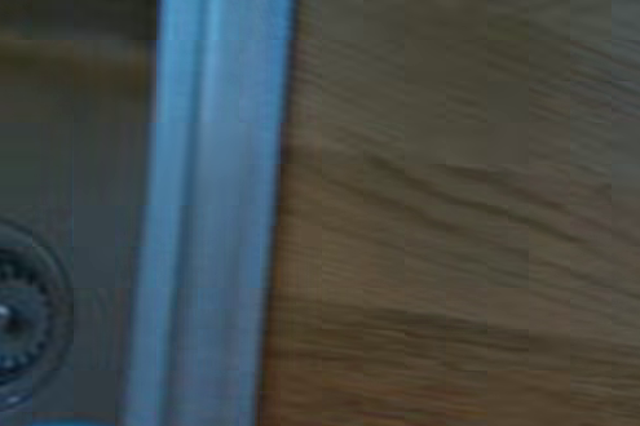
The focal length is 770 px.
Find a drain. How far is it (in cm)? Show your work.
Location: (32, 322)
Endpoints: (31, 235), (31, 394)
Apparent size = 394 - 235 = 159 px
True size: about 5.3 cm
Distance = focal length * true size / apparent size = 770 * 5.3 / 159 = 25.7 cm
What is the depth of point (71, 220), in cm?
26.0
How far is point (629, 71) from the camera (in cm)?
24.8
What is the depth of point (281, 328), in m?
0.26
